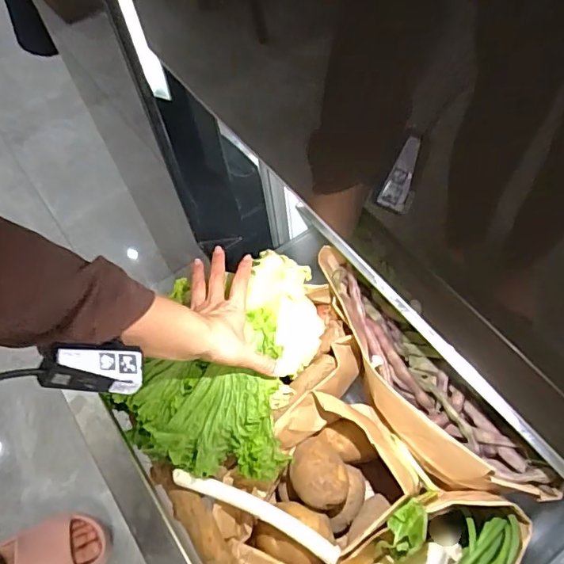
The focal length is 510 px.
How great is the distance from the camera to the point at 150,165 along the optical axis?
1.386 metres

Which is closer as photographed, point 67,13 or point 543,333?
point 543,333

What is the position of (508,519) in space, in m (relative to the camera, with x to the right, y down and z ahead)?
(0.224, 0.235, 0.505)

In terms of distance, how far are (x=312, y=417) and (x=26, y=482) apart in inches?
29.21

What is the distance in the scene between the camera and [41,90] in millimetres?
1727

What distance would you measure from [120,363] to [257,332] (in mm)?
192

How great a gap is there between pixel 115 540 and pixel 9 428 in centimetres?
34.8

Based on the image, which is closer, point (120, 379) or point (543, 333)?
point (120, 379)

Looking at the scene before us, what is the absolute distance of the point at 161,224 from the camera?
1.391 meters

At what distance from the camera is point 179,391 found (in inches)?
20.86

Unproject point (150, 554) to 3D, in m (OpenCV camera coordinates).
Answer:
(-0.114, 0.235, 0.439)

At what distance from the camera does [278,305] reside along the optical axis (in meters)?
0.590

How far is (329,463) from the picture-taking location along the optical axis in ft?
1.830

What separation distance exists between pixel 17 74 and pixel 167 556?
1824 mm

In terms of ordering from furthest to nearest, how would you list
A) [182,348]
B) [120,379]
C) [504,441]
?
[504,441], [182,348], [120,379]

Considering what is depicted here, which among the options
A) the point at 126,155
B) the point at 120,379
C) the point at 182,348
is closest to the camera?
the point at 120,379

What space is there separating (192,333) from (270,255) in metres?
0.167

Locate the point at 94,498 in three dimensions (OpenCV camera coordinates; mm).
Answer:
(-363, 420, 988)

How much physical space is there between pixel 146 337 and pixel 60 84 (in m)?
1.566

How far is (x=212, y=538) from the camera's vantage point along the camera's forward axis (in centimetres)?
50.8

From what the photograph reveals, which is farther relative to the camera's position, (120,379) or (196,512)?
(196,512)

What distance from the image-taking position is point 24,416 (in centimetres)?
109.0

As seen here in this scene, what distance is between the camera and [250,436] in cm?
53.0
